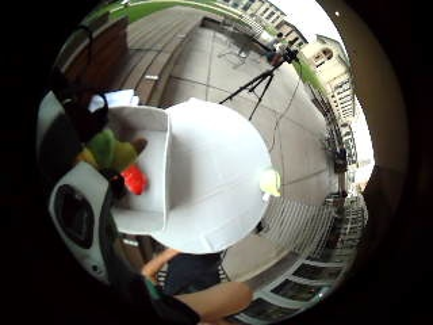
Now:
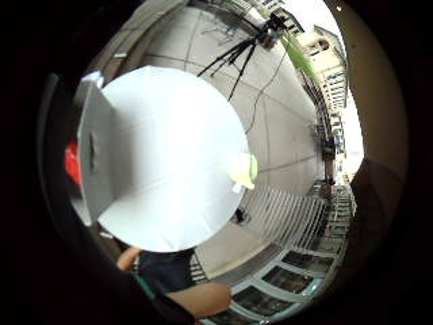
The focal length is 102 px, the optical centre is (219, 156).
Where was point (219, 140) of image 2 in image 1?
[252, 161]
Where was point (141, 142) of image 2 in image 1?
[197, 163]
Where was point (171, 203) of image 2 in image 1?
[217, 210]
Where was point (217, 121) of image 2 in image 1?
[250, 147]
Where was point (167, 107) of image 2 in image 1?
[216, 136]
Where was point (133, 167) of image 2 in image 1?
[190, 181]
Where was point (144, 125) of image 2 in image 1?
[199, 149]
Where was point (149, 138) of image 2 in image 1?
[204, 160]
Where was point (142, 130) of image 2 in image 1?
[198, 153]
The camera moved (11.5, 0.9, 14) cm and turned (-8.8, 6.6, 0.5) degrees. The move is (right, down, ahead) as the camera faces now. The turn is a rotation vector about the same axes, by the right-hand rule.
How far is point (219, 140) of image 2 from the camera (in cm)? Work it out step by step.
Same point in image 1: (252, 161)
Lens distortion: small
With the camera's turn undone = (252, 161) rotated by (8.8, -6.6, -0.5) degrees = (240, 145)
Shift in x = 240 - 219 = 21 px
Pixels from centre = 240 - 219 = 21 px
Depth = (focal length × move right - pixels from centre × move ahead) / shift = (102 × 11.5 - 21 × 14) / 21 = (1173 - 294) / 21 = 879 / 21 = 41.9 cm
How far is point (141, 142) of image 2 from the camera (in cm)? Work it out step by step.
Same point in image 1: (197, 163)
Lens distortion: too large to triangulate
Estimated depth ≈ 28.5 cm
